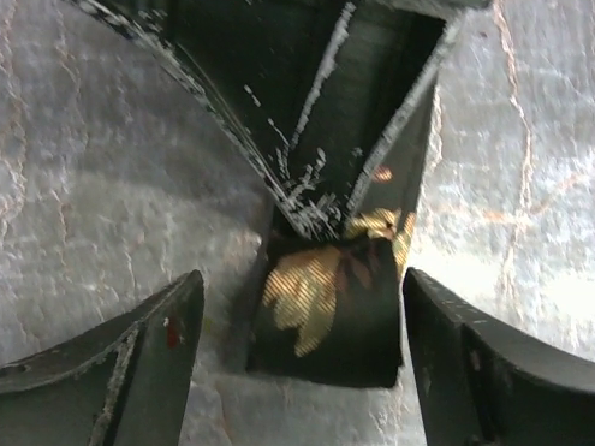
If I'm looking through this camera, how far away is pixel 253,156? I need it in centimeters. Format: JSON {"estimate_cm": 12.3}
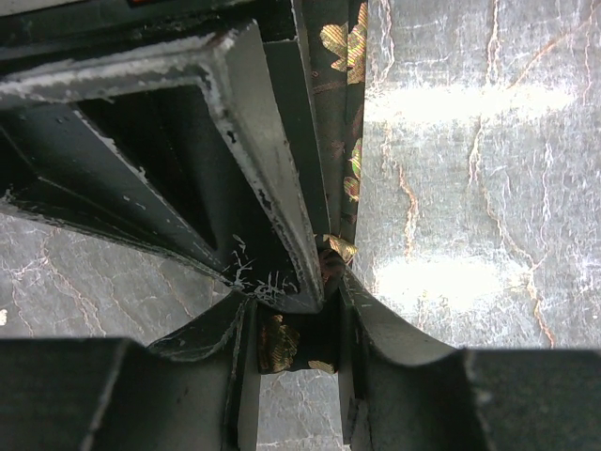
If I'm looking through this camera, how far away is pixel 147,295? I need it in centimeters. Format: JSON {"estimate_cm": 16.4}
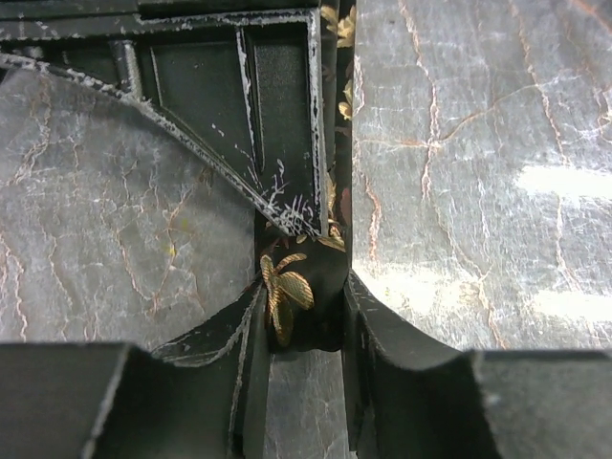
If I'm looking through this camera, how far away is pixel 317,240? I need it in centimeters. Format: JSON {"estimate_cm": 14.3}
